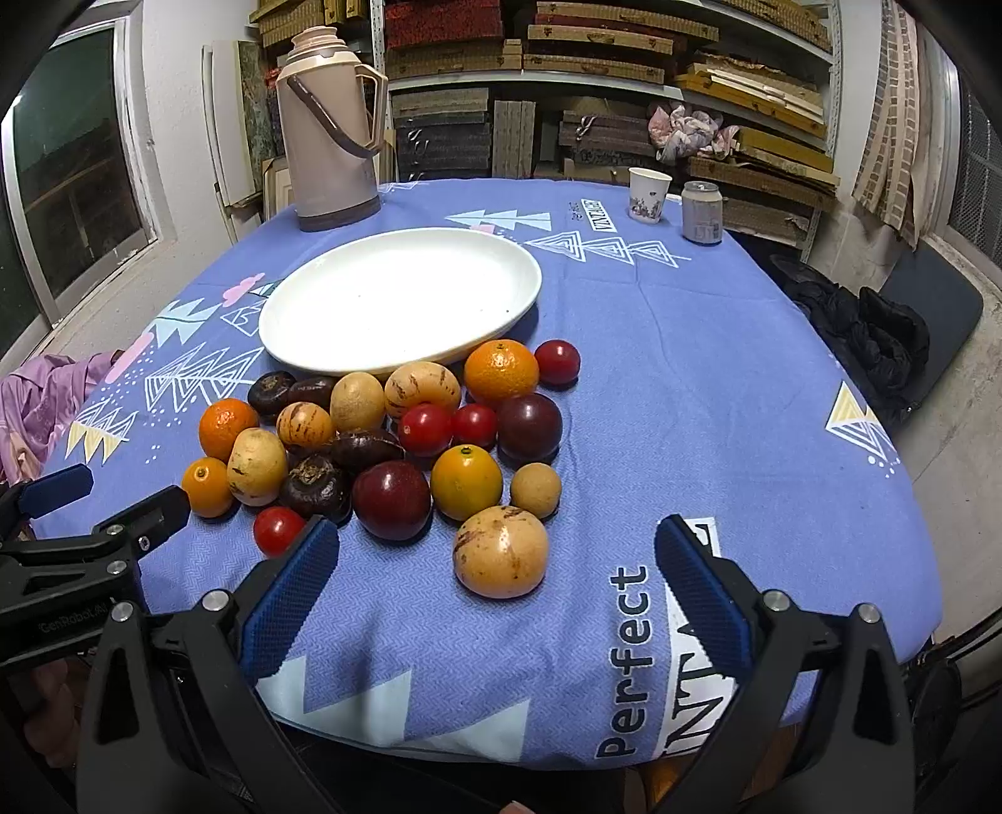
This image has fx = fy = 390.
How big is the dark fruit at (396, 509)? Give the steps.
True size ≈ 3.9 cm
Opposite edges: (375, 466), (410, 537)
Size in pixels = sqrt((410 - 375)^2 + (537 - 466)^2) = 79 px
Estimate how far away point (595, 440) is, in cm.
23.5
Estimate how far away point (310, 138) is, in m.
0.44
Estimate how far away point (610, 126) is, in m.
1.12
